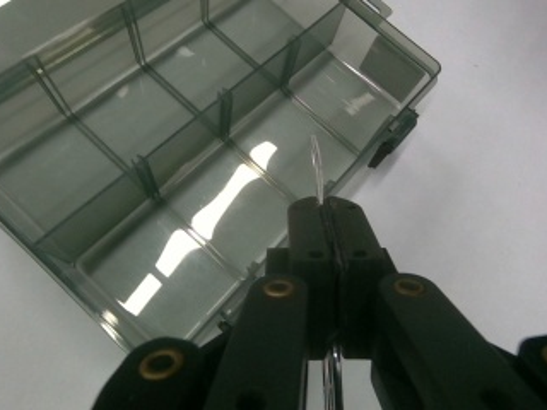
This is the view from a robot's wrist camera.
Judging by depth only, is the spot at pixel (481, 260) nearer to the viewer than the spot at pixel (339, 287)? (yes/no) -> no
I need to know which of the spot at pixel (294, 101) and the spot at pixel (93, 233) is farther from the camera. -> spot at pixel (294, 101)
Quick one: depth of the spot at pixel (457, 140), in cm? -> 23.2
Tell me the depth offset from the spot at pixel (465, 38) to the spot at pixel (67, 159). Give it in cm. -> -7.5
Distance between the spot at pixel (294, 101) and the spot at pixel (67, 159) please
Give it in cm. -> 12.5
